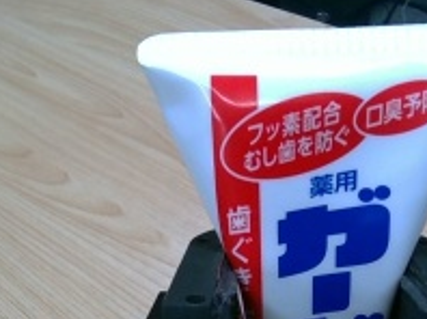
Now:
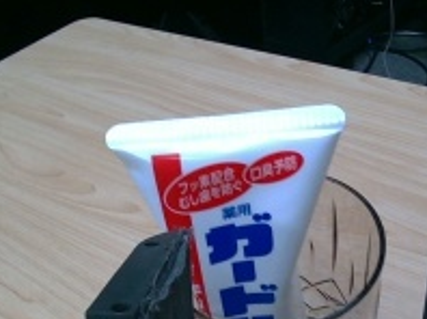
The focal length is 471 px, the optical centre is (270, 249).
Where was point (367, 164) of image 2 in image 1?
hidden
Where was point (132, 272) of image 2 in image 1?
on the gripper
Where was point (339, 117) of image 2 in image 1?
moved
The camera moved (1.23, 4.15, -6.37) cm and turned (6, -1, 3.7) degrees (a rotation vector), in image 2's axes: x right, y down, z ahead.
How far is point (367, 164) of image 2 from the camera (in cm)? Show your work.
Same point in image 1: hidden, so can't triangulate
Estimated depth ~ 34.0 cm
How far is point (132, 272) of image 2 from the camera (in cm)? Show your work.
Same point in image 1: it moves with the camera, so can't triangulate
Estimated depth ~ 8.3 cm
